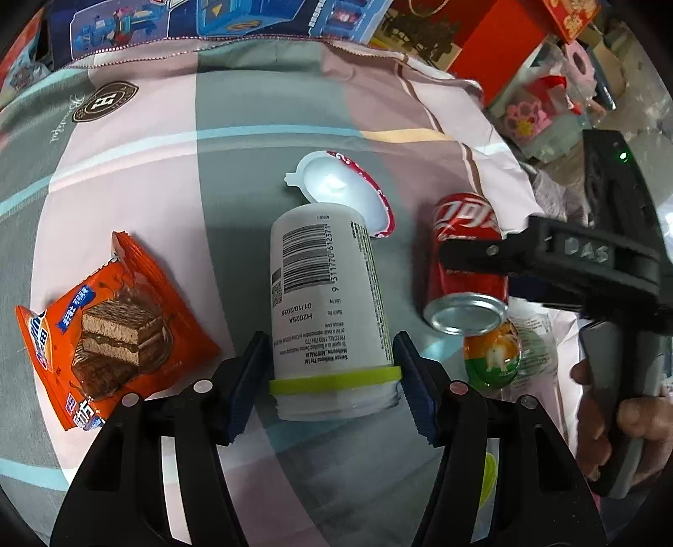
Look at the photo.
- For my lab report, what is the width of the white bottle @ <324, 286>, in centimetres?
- About 4.4 centimetres.
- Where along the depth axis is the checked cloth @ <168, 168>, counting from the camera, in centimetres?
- 14.3 centimetres from the camera.
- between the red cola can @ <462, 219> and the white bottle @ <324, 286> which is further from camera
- The red cola can lies farther out.
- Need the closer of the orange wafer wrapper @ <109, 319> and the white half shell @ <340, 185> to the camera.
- Closer: the orange wafer wrapper
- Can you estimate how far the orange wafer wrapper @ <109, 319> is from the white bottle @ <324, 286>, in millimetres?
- Somewhere around 88 millimetres.
